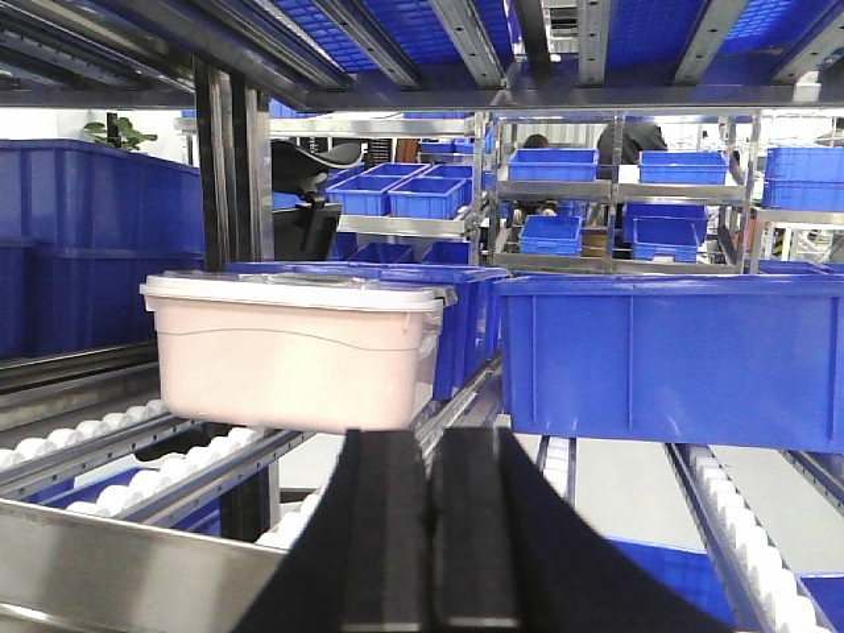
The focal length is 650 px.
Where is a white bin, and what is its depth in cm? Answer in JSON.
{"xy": [292, 348], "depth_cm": 63.7}
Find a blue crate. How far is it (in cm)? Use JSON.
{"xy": [666, 358], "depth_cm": 65.9}
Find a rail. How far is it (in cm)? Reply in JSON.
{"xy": [120, 569], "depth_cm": 37.5}
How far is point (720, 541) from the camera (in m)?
0.496
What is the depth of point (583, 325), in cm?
67.5
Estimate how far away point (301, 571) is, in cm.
7.9
